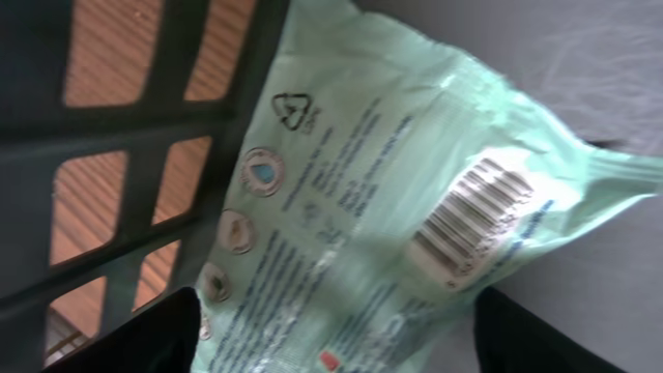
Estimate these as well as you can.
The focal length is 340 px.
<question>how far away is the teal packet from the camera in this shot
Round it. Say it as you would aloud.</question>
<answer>eight centimetres</answer>
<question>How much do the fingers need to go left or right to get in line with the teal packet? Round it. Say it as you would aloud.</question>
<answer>right two centimetres</answer>
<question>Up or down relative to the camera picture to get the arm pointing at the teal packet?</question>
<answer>up</answer>
